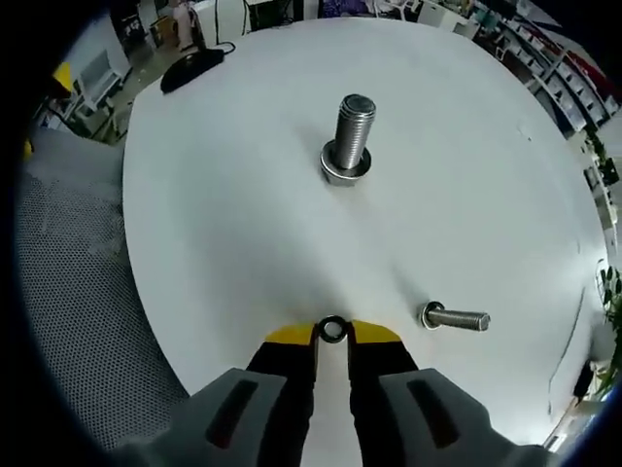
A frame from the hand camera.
Going by depth from the camera, is the upright threaded stud at pixel (352, 136) the nearer one relative to point (259, 140)?
=> yes
Which is farther from the spot the photo was taken from, point (418, 334) or point (225, 186)?
=> point (225, 186)
please estimate depth for the white desk at pixel (243, 214)
Give it in centimeters.
=> 14.1 centimetres
Depth estimate for point (456, 352), please. Give it in centimeters.
=> 11.7 centimetres
Which has the larger depth value, point (461, 306) or point (244, 139)?
=> point (244, 139)
Estimate the camera's range to the washer at pixel (332, 329). Give it in centimeters.
=> 12.2 centimetres
